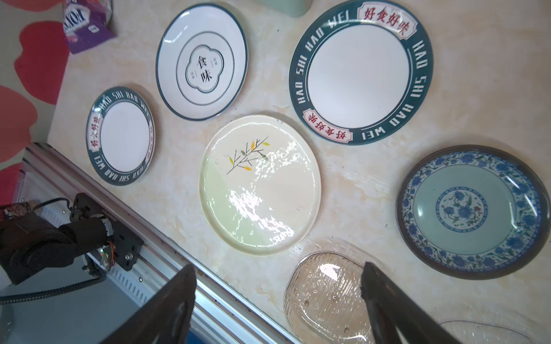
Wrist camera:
From the wrist camera view, how far is the teal floral oval plate seen at (473, 201) from the fingertips? No need to be exact. Answer in a sentence. Distance from the claw tips to the teal floral oval plate seen at (473, 201) is estimated at 287mm.
For a straight-on approach to the round white plate seen at (201, 54), what lateral and vertical repositioning does the gripper need first? No need to be exact. Answer in a sentence. The in-plane displacement between the gripper axis and the round white plate seen at (201, 54) amounts to 136mm left and 102mm up.
Can you tell how far the round white plate seen at (201, 54) is from the camera? No need to be exact. Answer in a sentence. The round white plate seen at (201, 54) has a depth from the camera of 343mm.
